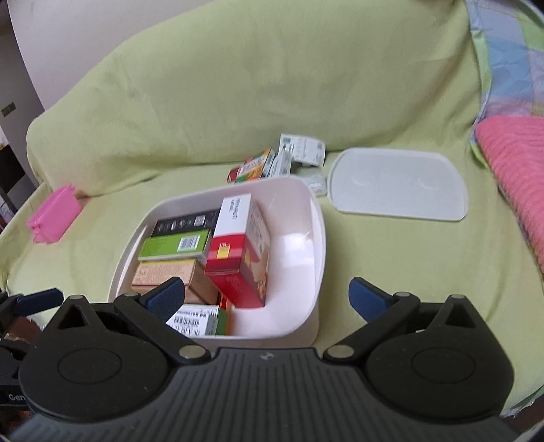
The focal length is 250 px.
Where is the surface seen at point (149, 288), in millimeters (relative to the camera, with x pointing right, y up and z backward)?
(-157, -98, -306)

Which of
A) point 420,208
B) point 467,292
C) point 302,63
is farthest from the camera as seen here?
point 302,63

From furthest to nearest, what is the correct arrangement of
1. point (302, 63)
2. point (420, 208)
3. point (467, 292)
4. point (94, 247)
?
1. point (94, 247)
2. point (302, 63)
3. point (420, 208)
4. point (467, 292)

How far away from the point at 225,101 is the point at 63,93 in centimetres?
116.3

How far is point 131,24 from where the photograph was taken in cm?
66.1

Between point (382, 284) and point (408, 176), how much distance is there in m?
0.26

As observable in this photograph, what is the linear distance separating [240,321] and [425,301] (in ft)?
0.84

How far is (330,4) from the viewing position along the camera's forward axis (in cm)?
36.7

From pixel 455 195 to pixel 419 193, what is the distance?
0.08m

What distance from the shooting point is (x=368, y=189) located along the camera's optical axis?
455 mm

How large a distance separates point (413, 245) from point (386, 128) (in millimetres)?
313

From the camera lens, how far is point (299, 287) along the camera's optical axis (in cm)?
34.8

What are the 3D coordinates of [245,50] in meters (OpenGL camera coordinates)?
(-0.044, 0.361, -0.469)

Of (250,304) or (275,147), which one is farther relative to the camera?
(275,147)

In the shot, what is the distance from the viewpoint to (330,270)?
1.164ft

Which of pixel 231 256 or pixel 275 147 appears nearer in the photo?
pixel 231 256

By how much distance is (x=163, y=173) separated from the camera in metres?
0.81

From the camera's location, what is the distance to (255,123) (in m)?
0.58

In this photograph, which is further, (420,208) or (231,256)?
(420,208)

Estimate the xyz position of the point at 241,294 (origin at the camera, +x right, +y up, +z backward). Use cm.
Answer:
(-3.0, -10.0, -31.2)

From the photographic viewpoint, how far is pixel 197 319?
10.67 inches

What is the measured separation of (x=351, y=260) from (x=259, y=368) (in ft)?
1.10

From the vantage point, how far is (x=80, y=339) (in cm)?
5.0
